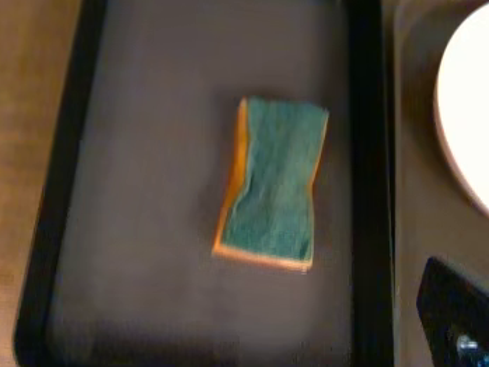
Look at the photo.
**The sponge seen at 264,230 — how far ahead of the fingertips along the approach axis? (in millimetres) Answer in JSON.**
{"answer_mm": 126}

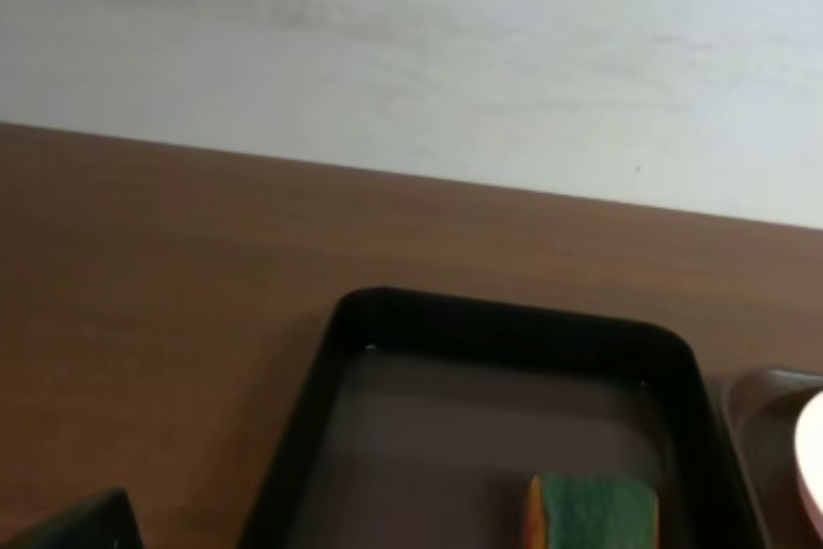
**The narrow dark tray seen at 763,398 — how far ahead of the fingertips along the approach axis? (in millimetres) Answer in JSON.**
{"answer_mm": 261}

